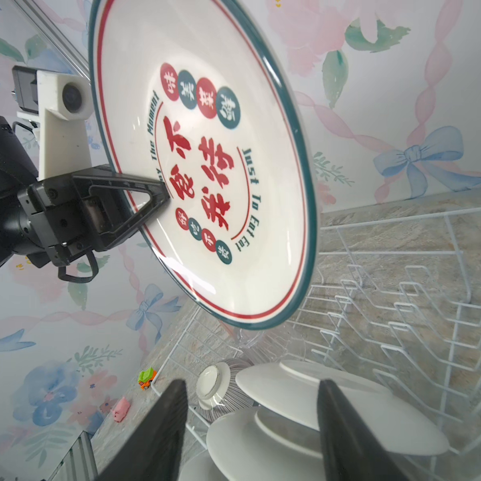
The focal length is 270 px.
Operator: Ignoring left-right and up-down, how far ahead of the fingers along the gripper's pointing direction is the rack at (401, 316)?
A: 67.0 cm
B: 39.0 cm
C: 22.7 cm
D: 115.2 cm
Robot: C: 22.7 cm
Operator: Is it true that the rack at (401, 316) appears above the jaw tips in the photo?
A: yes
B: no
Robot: A: yes
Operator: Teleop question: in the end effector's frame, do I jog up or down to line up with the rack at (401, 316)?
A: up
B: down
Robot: B: down
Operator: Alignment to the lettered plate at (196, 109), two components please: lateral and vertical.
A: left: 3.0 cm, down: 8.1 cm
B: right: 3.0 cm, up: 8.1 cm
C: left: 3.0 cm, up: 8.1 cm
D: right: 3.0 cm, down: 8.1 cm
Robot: C: left: 3.0 cm, up: 8.1 cm
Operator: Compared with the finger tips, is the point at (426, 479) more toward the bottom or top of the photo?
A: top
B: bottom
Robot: B: bottom
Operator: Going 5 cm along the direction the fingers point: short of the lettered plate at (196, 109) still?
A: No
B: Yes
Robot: B: Yes
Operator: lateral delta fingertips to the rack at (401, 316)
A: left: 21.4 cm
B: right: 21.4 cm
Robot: B: right: 21.4 cm
